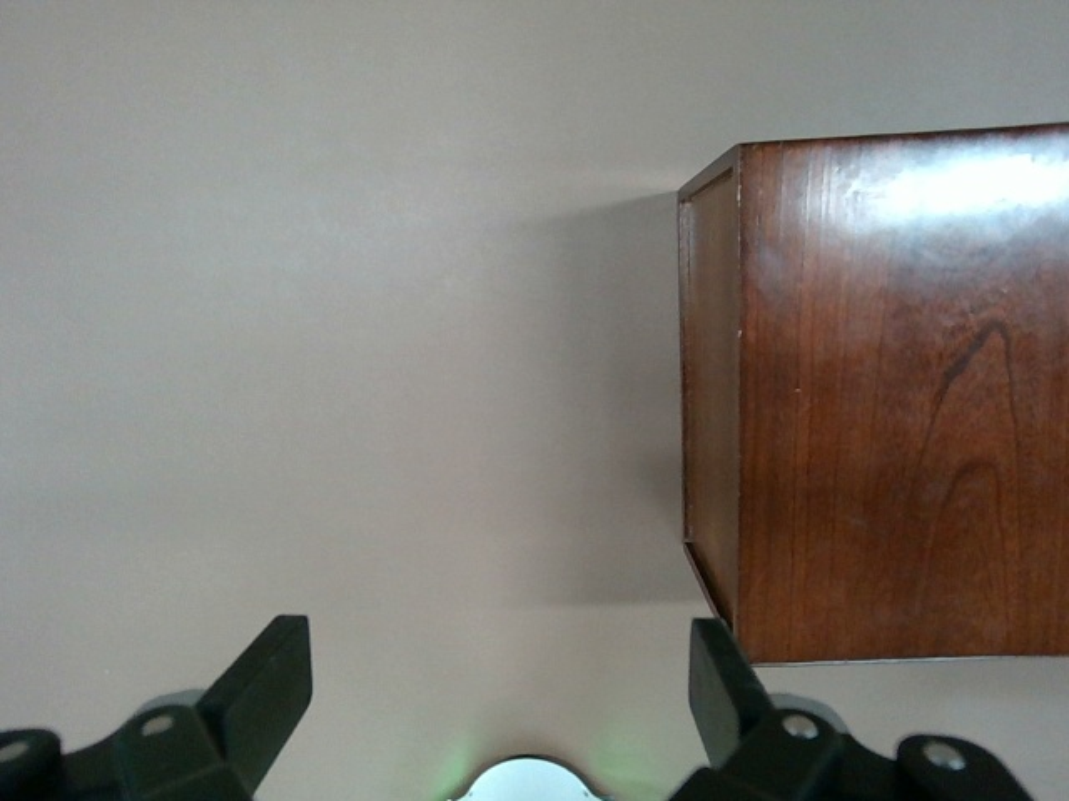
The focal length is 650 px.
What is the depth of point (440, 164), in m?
0.591
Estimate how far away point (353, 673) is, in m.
0.692
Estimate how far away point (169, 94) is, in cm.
58.7
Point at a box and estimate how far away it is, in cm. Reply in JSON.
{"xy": [886, 384], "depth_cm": 40.4}
